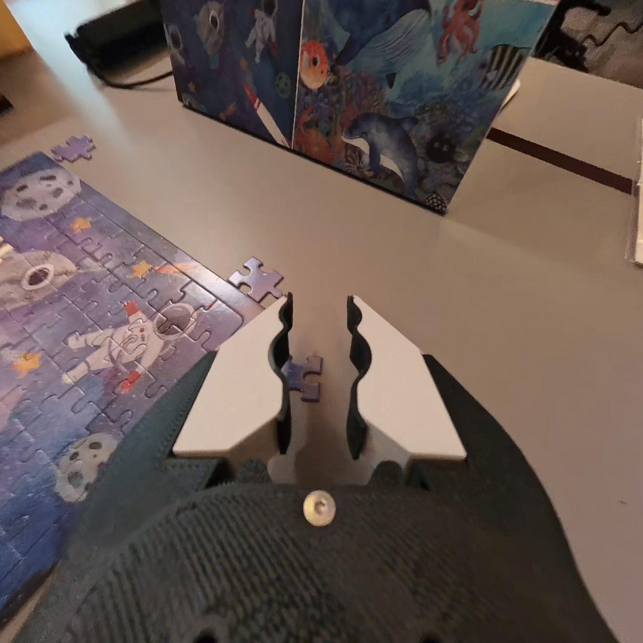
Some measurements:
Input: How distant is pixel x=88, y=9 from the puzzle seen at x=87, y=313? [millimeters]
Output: Somewhere around 536 mm.
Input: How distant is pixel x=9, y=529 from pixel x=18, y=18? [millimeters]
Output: Somewhere around 660 mm.
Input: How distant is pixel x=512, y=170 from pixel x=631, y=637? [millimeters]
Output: Somewhere around 298 mm.
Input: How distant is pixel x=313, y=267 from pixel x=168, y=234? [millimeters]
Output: Somewhere around 120 mm.
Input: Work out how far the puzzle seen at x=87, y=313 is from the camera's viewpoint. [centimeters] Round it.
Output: Estimated at 18 cm.
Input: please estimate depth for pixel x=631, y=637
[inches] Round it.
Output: It's roughly 4 in from the lens.
